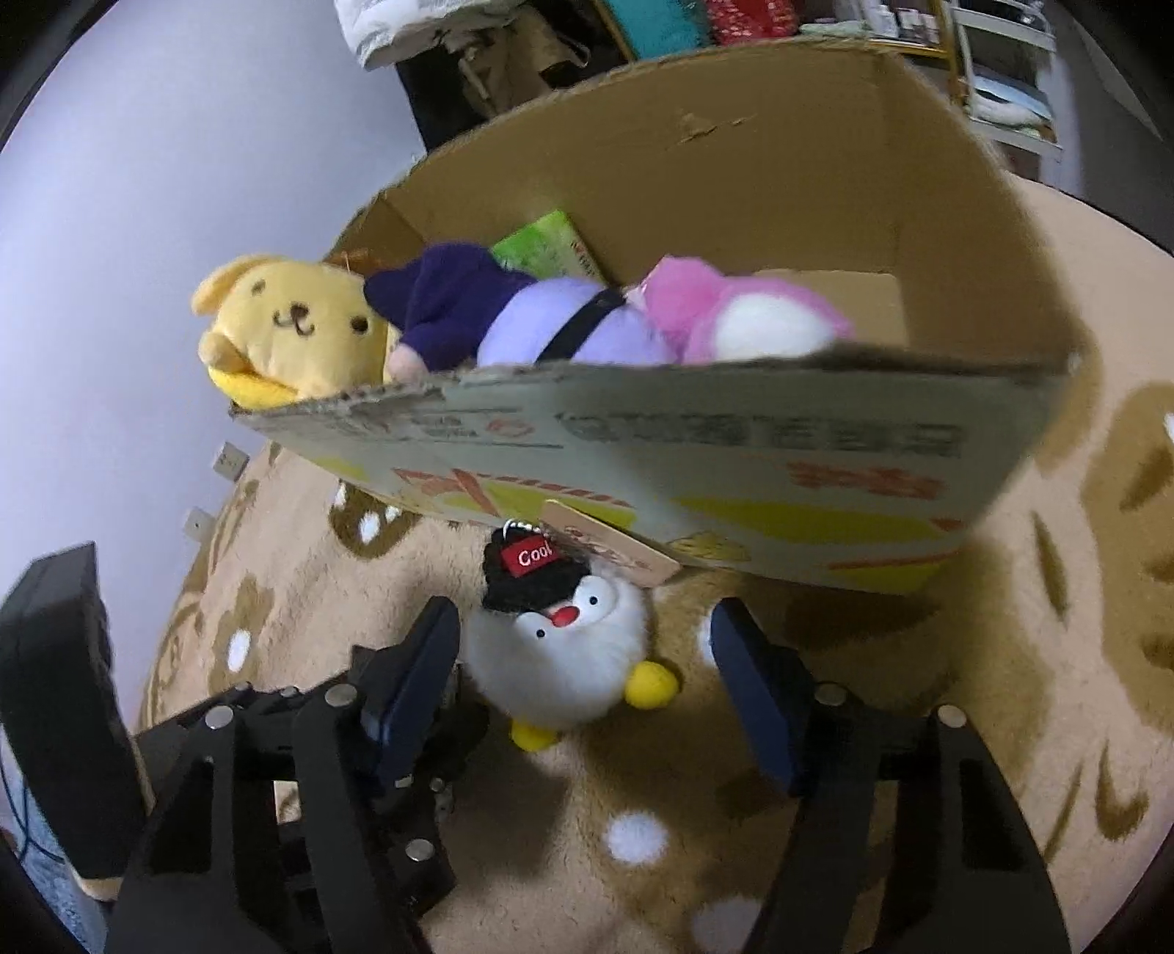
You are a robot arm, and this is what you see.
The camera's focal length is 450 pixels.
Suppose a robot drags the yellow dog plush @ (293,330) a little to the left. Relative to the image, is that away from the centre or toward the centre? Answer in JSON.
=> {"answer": "away from the centre"}
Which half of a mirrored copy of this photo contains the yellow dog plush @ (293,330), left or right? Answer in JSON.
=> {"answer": "right"}
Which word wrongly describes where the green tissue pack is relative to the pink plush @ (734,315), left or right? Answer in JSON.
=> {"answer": "right"}
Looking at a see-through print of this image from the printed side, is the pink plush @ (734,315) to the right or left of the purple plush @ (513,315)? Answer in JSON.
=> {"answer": "right"}
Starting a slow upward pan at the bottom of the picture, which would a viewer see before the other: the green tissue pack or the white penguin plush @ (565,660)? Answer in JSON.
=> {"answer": "the white penguin plush"}
